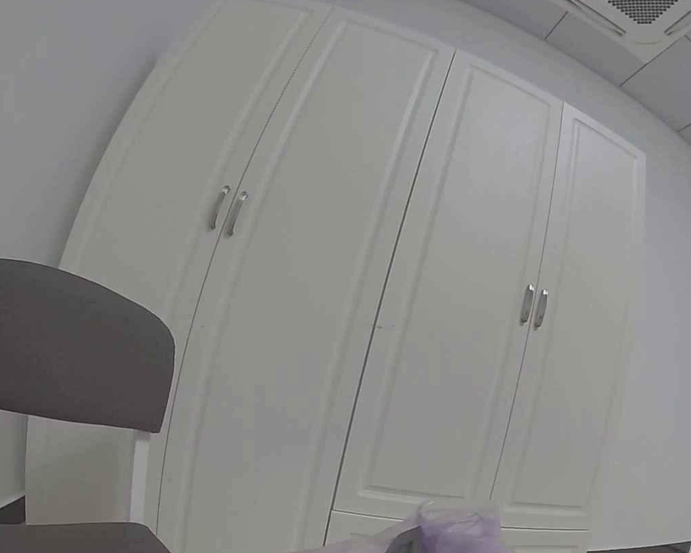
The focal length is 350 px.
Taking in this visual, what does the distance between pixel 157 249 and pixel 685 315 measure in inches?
100.30

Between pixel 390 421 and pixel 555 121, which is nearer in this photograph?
pixel 390 421

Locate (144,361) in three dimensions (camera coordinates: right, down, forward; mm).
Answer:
(-333, 123, 546)

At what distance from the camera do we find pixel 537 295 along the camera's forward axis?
84.9 centimetres

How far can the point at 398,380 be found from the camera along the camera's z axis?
0.778 meters

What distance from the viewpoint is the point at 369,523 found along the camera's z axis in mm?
692

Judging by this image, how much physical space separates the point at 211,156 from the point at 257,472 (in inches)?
29.31

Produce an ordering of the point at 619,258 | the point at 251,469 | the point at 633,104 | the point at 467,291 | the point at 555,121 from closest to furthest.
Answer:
1. the point at 251,469
2. the point at 467,291
3. the point at 619,258
4. the point at 555,121
5. the point at 633,104

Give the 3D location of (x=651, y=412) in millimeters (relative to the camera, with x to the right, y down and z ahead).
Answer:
(1637, 673, 1342)

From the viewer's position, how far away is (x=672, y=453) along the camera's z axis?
129.1 cm

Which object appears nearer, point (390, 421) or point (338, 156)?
point (390, 421)

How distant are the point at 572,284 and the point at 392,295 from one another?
526 mm

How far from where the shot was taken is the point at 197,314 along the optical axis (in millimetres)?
785

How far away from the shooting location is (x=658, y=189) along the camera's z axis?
1671 millimetres

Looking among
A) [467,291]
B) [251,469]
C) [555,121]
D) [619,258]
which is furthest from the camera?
[555,121]

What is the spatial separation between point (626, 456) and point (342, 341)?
5.557 ft

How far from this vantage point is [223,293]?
0.798 metres

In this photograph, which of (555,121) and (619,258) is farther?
(555,121)

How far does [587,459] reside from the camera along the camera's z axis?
2.475ft

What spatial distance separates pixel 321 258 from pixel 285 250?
0.269 ft

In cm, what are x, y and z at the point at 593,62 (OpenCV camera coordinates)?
(146.2, -147.0, 178.5)

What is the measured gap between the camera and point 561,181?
3.082 ft

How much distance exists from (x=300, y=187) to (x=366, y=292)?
0.976 feet
